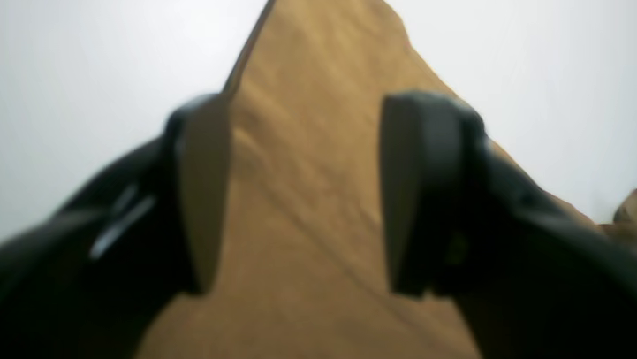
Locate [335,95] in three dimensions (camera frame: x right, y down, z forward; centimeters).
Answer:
(0.9, -4.8, 27.2)

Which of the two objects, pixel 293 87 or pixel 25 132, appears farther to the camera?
pixel 293 87

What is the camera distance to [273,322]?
24.4cm

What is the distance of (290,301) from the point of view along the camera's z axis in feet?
0.82

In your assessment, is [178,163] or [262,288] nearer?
[178,163]

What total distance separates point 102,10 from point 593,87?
1.449 feet

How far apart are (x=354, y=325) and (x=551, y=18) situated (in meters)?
0.32

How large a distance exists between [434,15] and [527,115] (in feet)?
0.42

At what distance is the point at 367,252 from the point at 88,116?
0.17 m

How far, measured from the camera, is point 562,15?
43.0cm

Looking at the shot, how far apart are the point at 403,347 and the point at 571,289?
0.816ft

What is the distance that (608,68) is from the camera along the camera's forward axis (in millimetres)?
480

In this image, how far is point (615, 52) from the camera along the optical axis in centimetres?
49.2

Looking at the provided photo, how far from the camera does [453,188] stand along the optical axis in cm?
8.6

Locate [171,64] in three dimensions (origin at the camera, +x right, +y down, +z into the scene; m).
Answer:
(-0.067, -0.053, 0.218)

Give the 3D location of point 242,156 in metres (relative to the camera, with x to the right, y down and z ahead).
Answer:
(-0.038, -0.011, 0.238)

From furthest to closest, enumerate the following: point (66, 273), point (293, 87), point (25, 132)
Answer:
point (293, 87), point (25, 132), point (66, 273)

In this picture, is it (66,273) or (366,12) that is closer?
(66,273)

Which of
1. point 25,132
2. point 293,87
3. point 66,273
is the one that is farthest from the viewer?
point 293,87

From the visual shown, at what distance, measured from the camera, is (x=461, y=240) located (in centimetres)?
8.9

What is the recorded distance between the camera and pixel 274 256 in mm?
246

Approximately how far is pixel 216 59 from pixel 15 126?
0.09 metres

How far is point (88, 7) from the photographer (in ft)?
0.65
